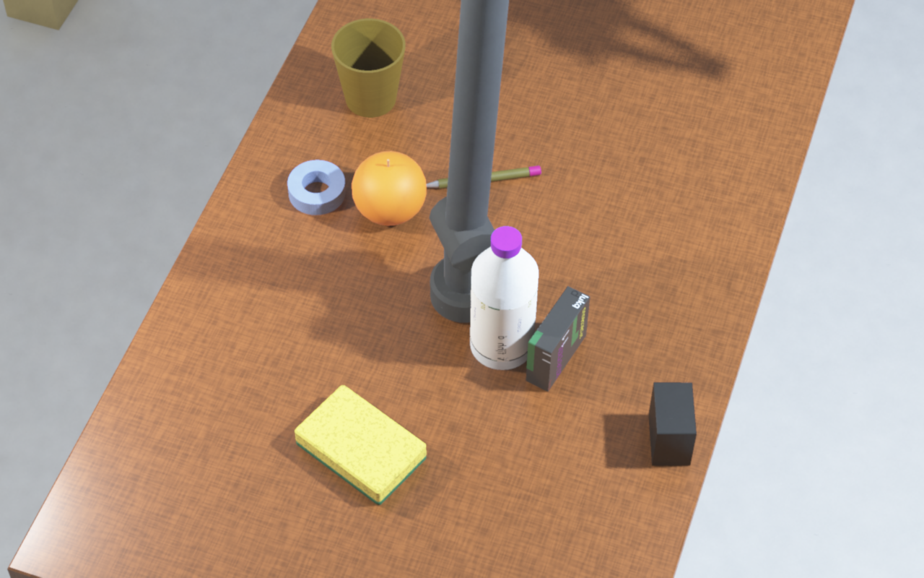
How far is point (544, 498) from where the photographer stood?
191.1 centimetres

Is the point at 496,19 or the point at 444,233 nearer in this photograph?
the point at 496,19

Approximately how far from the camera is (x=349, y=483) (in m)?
1.917

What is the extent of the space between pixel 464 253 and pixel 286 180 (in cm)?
30.2

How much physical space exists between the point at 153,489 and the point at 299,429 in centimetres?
15.7

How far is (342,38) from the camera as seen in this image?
2173 mm

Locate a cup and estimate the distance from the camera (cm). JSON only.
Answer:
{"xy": [369, 65], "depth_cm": 222.0}

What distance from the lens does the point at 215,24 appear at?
11.662 ft

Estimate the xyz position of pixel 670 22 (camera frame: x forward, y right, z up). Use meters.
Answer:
(2.299, 0.249, 0.319)

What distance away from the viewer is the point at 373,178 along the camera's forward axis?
2.061 m

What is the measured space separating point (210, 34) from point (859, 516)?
1.474 metres

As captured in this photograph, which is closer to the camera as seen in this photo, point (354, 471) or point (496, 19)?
point (496, 19)

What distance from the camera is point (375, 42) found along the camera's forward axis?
2.197 metres

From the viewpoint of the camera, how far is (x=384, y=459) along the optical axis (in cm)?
190.6

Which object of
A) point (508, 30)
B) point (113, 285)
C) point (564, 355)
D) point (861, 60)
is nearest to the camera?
point (564, 355)

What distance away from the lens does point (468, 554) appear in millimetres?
1873

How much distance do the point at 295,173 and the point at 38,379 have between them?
3.645 ft

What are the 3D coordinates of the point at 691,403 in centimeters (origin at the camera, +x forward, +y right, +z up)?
(190.6, 22.8, -11.4)
